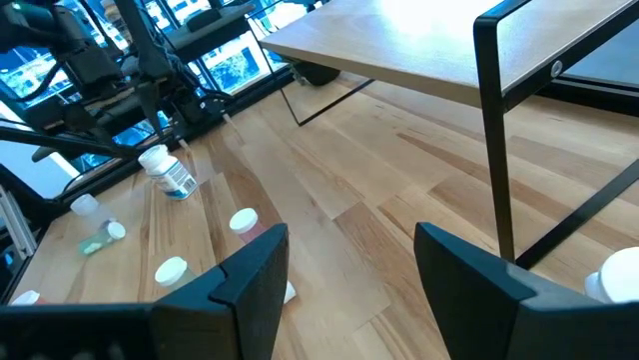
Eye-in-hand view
Question: With pixel columns counted from the left edge, is the centre column minus the white vial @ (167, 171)'s column positive or negative?
(1) positive
(2) negative
Answer: (1) positive

Question: If this were one lens of a stereo pair, which would show the larger disparity between left and right images: the small pink bottle @ (245, 224) or the white vial?
(1) the white vial
(2) the small pink bottle
Answer: (2) the small pink bottle

Question: If a photographer sorted just the white vial and the small pink bottle @ (245, 224) into near and far layers, would the white vial go in the foreground or the background?
(1) the background
(2) the foreground
Answer: (1) the background

Question: If the goal is to get the white vial farther from the photo's vertical midline, should I tap its right or left side?
(1) left
(2) right
Answer: (2) right

